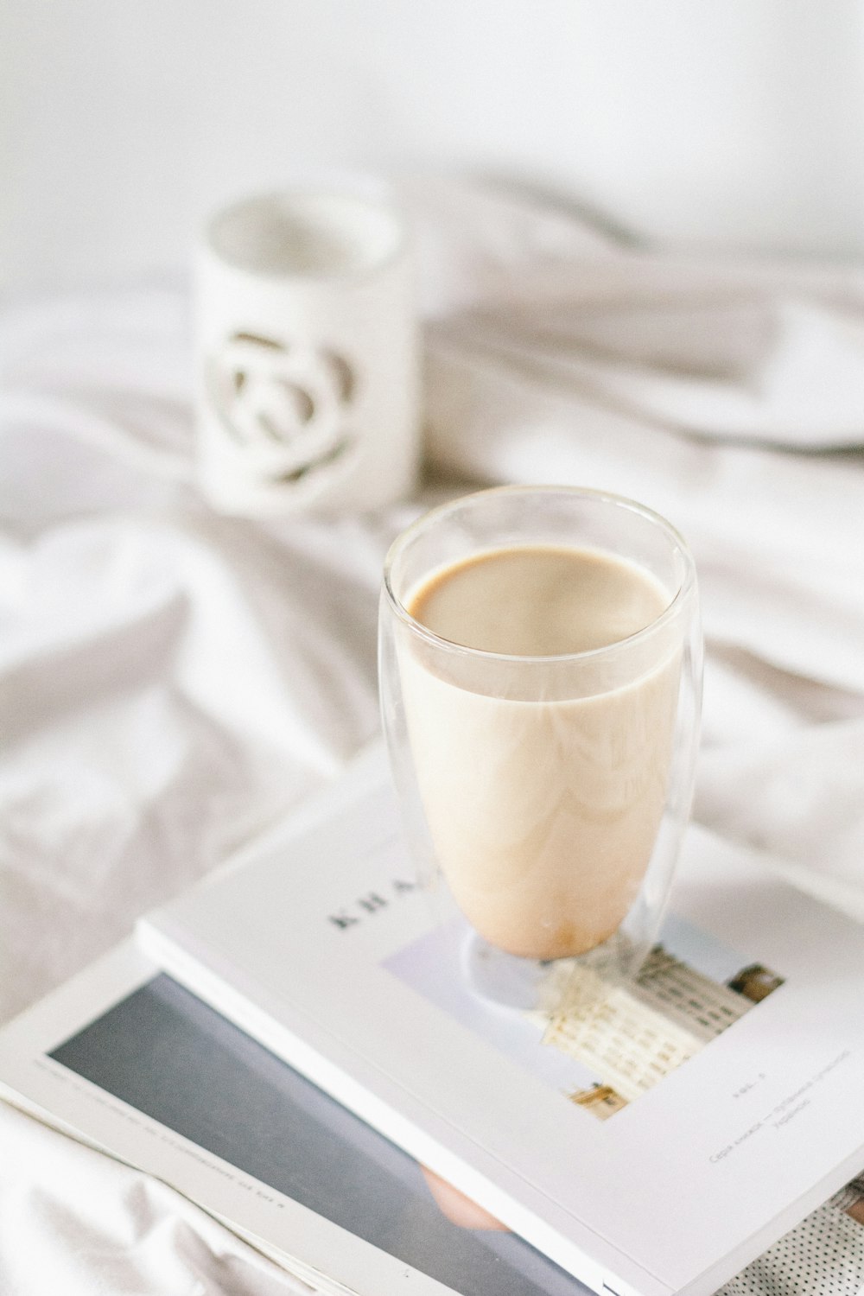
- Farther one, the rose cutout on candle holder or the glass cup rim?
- the rose cutout on candle holder
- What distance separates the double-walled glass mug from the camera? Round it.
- 0.56 m
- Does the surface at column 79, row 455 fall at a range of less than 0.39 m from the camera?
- no
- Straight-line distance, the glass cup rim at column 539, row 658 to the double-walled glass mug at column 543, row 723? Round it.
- 0.02 m
